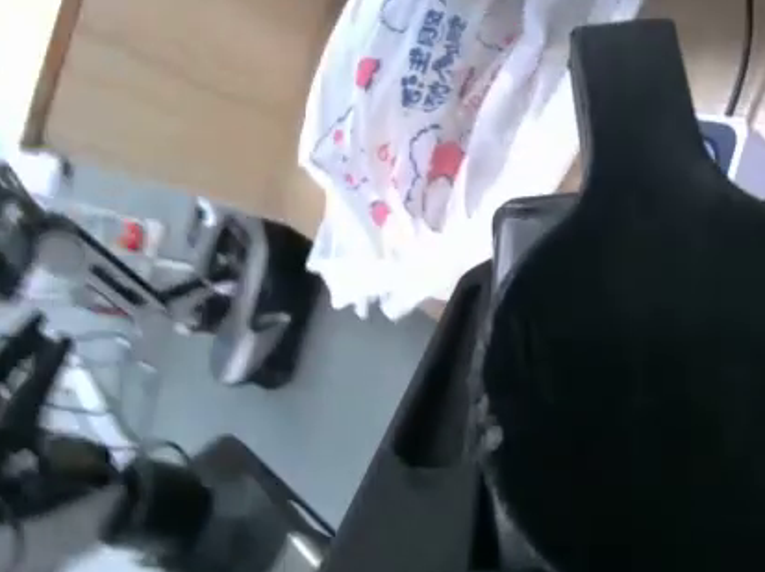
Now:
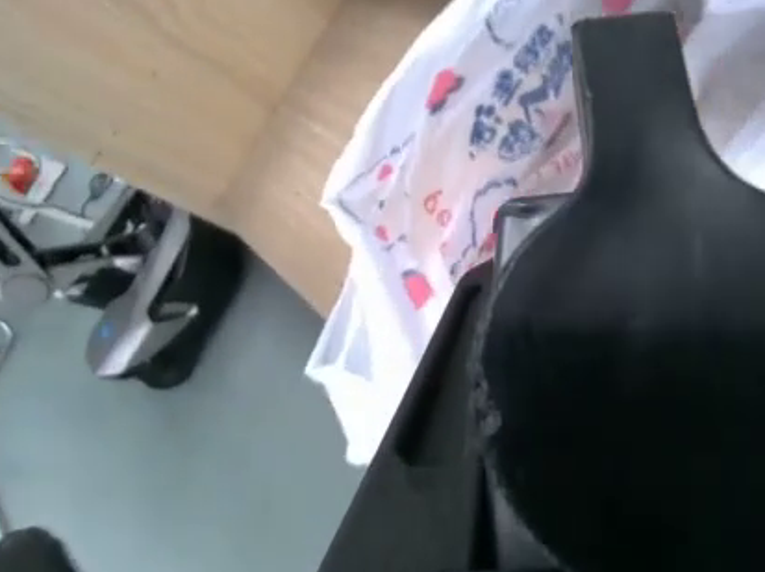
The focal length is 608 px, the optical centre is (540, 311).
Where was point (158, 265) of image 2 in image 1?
[249, 284]
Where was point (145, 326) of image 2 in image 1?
[250, 337]
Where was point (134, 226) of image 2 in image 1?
[224, 258]
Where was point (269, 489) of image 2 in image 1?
[372, 453]
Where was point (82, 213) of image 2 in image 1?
[185, 259]
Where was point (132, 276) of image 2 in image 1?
[232, 298]
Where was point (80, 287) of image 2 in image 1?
[196, 318]
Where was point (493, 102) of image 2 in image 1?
[414, 73]
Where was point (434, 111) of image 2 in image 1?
[367, 88]
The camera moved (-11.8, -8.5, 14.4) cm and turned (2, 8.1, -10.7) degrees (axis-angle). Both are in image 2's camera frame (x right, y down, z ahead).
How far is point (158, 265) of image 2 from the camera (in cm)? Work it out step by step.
Match in image 1: (249, 284)
Lens distortion: small
With the camera's turn undone = (249, 284) rotated by (-2, -8.1, 10.7) degrees = (146, 238)
Disparity in y = 238 − 265 = -27 px
Pixels from centre = 238 − 311 = -73 px
Depth = (focal length × move down − pixels from centre × move ahead) / disparity = (608 × (-8.5) − (-73) × 14.4) / (-27) = (-5168 − (-1051.2)) / (-27) = -4116.8 / (-27) = 152.5 cm
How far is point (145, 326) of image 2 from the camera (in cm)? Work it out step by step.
Match in image 1: (250, 337)
Lens distortion: small
With the camera's turn undone = (250, 337) rotated by (-2, -8.1, 10.7) degrees = (134, 294)
Disparity in y = 294 − 326 = -32 px
Pixels from centre = 294 − 311 = -17 px
Depth = (focal length × move down − pixels from centre × move ahead) / disparity = (608 × (-8.5) − (-17) × 14.4) / (-32) = (-5168 − (-244.8)) / (-32) = -4923.2 / (-32) = 153.8 cm
